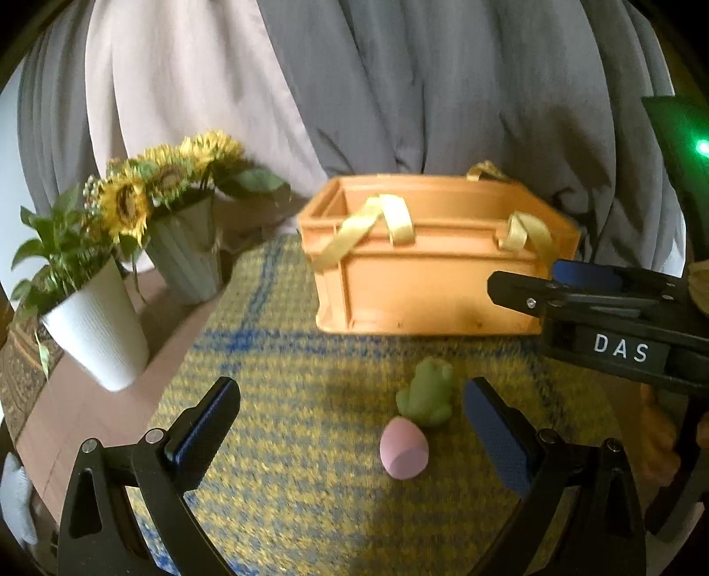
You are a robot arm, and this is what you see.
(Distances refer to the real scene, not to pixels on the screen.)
<question>Compute the norm of the vector from pixel column 257, row 212 to pixel column 305, row 477.</question>
<answer>Around 480 mm.</answer>
<question>Compute the norm of the vector from pixel column 231, row 510 to pixel column 495, row 301.</question>
<answer>Around 247 mm.</answer>
<question>Compute the norm of the vector from pixel column 417, row 126 to pixel column 523, row 432.</question>
<answer>Around 422 mm.</answer>
<question>Range to pixel column 448, row 464?</question>
<answer>Around 186 mm.</answer>
<question>How far is pixel column 231, row 510 from where the picture was taken?</question>
<answer>Around 159 mm.</answer>
<question>Of the two, pixel column 495, row 301 and pixel column 305, row 477, which is closest to the camera?</question>
<answer>Pixel column 495, row 301.</answer>
